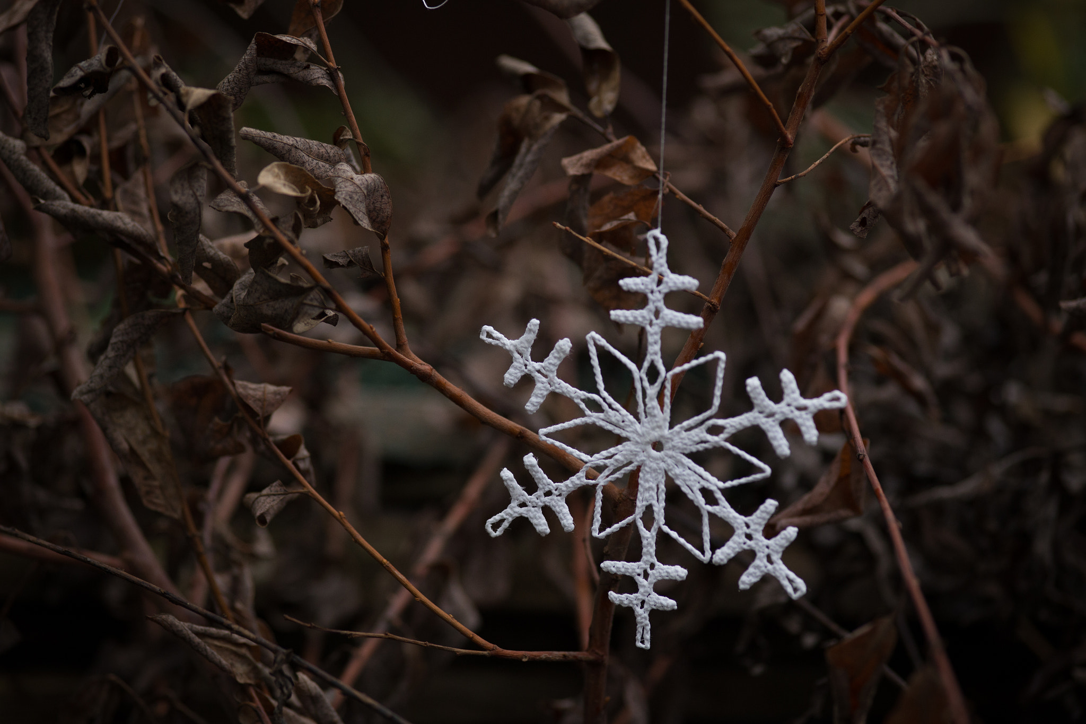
Let's figure out how wide the dried leaf seen at x=523, y=133 is.
17 millimetres

If I'm looking through this camera, how far away is the brown stick seen at x=449, y=648?
231 millimetres

what length is the brown stick seen at x=449, y=648
86 millimetres

What length does the dried leaf seen at x=523, y=133 have?
55 millimetres

